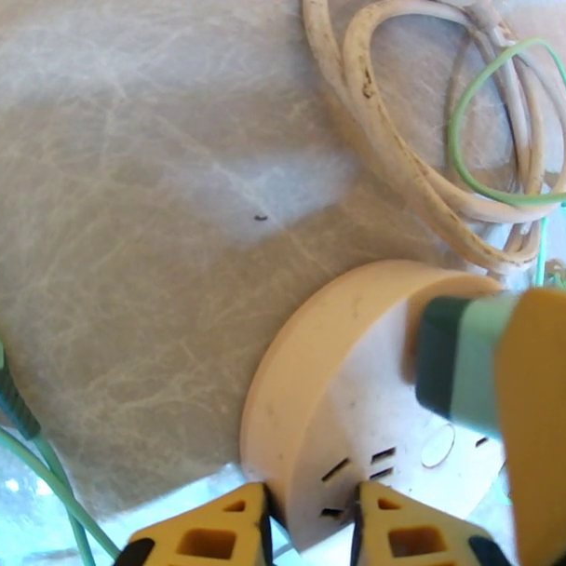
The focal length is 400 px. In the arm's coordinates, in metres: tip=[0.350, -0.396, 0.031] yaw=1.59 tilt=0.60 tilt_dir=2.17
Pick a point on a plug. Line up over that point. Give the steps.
Plug: at (459, 364)
Spot straight below the gripper: (313, 490)
Gap right in the picture ≈ 0.019 m
Gap up in the picture ≈ 0.037 m
Picture right, in the arm's axes = (cos(yaw), sin(yaw)) = (cos(1.59), sin(1.59)) = (-0.019, 1.000)
Picture up, in the arm's axes = (-sin(yaw), cos(yaw)) = (-1.000, -0.019)
Move = gap right × picture right + gap up × picture up = 0.019 × (-0.019, 1.000) + 0.037 × (-1.000, -0.019) = (-0.037, 0.018) m
Target = tip + move = (0.350, -0.396) + (-0.037, 0.018) = (0.313, -0.378) m
Distance to move = √((-0.037)² + 0.018²) = 0.041 m
Lined up before moving (within 0.02 m)? 0.041 ≥ 0.02, so no
